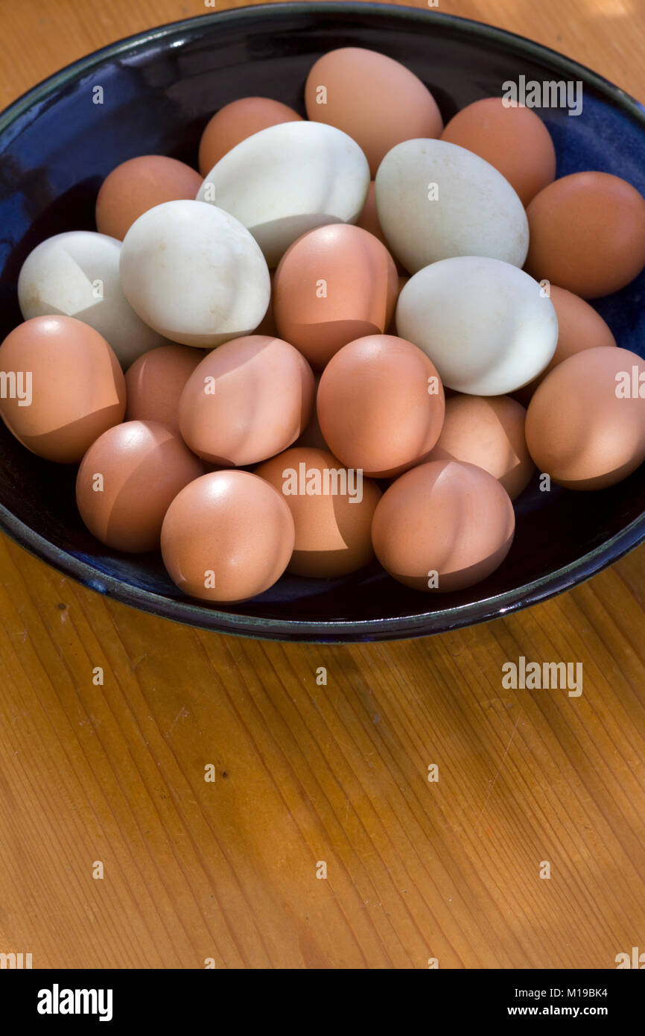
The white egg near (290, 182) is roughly 0.038 m across.
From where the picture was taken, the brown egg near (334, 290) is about 0.423 m away.
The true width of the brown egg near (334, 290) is 0.044 m.
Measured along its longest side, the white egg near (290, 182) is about 0.059 m.
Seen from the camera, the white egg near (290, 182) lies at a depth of 0.440 m.
